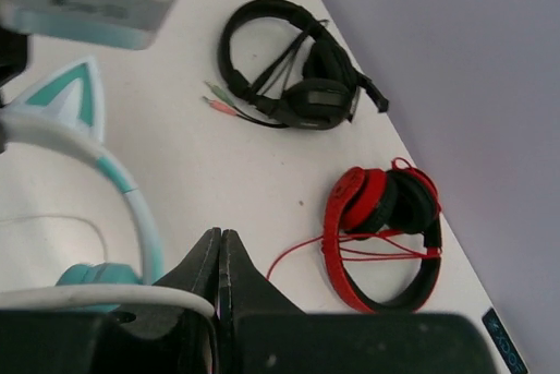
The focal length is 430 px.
To place the round ear cup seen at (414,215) at the black headset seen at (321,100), the robot would have to move it horizontally to the left in the image.
Sliding the round ear cup over to the black headset would move it in the image in this vertical direction: up.
